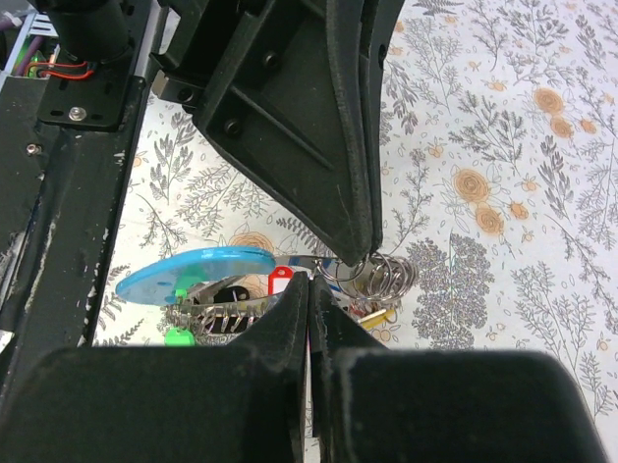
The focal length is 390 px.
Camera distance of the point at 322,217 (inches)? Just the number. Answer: 5.7
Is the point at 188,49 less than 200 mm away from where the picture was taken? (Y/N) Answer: Y
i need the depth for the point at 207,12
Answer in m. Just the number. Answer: 0.134
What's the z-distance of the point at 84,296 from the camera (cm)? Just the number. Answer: 29.8
